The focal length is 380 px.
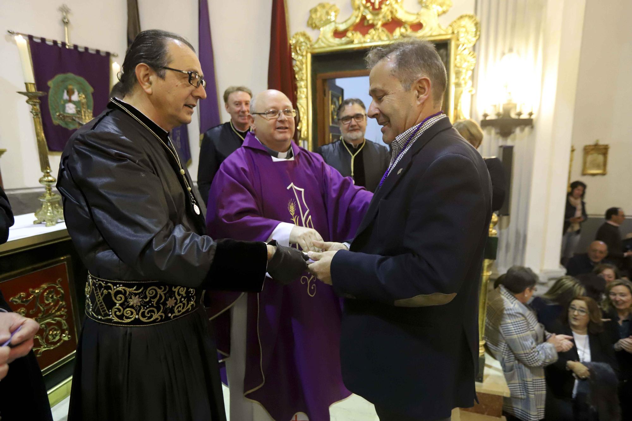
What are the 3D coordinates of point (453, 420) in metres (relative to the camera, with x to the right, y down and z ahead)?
(0.77, 1.17, 2.14)

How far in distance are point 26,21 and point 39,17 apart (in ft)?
0.54

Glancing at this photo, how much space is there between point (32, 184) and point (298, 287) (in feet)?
13.8

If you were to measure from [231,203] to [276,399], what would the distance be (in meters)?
1.03

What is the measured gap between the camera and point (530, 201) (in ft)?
13.5

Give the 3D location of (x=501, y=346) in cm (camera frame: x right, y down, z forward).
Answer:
(139, 103, 290)

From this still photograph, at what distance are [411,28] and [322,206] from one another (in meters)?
3.10

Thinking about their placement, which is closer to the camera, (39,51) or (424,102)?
(424,102)

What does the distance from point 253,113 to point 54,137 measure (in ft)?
12.8

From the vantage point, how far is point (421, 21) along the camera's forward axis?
13.7 ft

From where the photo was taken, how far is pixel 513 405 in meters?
2.83

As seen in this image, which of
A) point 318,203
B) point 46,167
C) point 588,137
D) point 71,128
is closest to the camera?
point 318,203

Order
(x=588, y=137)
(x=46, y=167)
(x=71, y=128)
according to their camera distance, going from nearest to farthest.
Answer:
1. (x=46, y=167)
2. (x=71, y=128)
3. (x=588, y=137)

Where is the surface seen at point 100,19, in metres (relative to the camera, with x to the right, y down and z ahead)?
(-2.84, -2.51, 5.06)

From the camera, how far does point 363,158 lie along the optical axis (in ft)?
12.4

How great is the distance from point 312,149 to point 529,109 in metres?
2.43

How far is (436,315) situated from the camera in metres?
1.25

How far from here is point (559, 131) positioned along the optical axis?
4.00m

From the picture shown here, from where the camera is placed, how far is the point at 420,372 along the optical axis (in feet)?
4.05

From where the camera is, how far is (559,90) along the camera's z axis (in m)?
3.93

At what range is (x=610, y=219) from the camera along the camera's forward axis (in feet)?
16.1

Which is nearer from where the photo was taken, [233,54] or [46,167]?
[46,167]

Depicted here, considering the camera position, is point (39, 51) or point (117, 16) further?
point (117, 16)
